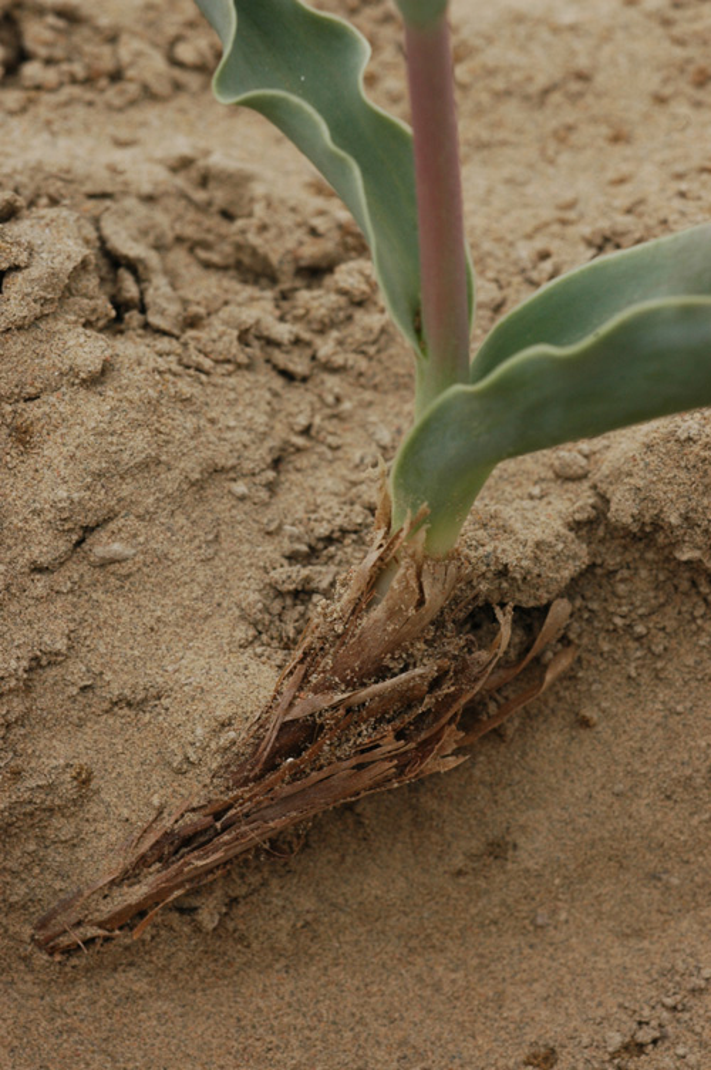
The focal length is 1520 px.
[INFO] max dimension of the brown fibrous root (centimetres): 10.8
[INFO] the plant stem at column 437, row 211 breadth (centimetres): 0.7
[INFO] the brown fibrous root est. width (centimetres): 2.6
